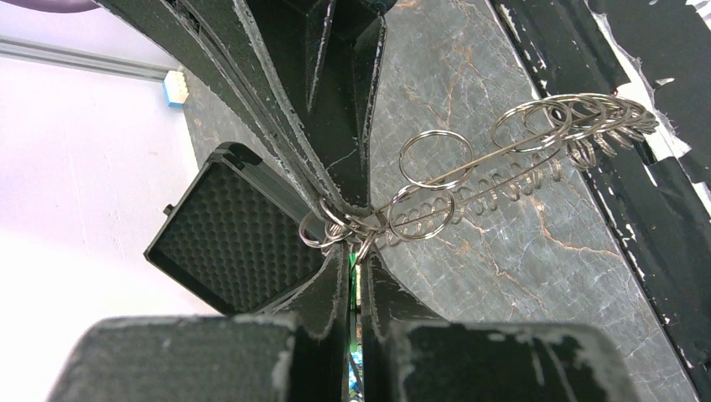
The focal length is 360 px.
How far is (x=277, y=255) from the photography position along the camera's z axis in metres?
0.533

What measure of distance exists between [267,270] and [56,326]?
0.377 m

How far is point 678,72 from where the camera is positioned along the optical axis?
0.276m

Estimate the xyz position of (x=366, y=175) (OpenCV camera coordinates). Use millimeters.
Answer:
(2, -9, 123)

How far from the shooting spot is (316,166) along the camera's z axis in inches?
4.35

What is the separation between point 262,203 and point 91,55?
644 millimetres

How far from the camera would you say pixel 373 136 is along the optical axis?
0.488 m

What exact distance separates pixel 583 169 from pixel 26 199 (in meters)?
0.853

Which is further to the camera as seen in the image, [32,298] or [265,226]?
[32,298]

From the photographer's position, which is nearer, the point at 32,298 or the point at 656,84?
the point at 656,84

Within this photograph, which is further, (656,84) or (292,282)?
(292,282)

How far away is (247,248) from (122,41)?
60.0 centimetres

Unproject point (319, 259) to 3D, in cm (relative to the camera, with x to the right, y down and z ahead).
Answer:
(-5.9, 7.9, 50.6)

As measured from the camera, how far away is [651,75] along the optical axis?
287 millimetres

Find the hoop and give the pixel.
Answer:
[520,146]

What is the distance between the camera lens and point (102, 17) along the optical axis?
2.368 ft

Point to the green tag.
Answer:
(353, 289)

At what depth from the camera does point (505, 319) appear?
15.15 inches

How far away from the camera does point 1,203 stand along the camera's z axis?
2.008 feet
